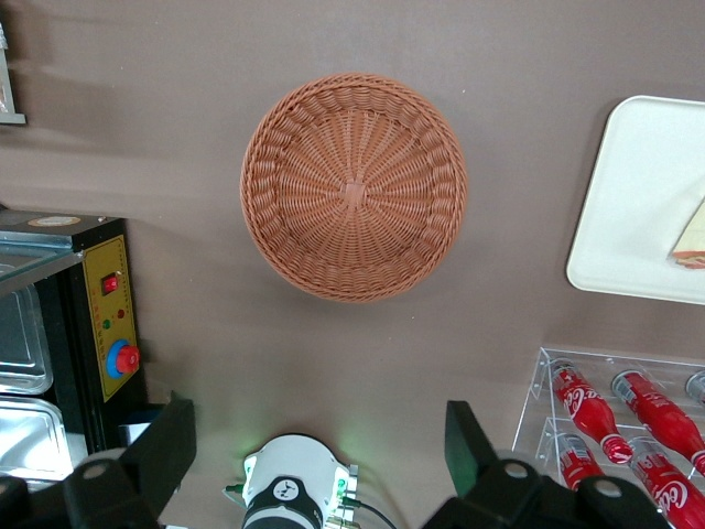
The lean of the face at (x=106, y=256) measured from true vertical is 1 deg.
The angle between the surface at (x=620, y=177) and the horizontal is 0 deg.
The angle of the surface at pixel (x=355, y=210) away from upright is 88 deg.
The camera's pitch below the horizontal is 72 deg.
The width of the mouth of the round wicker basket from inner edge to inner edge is 11 inches.
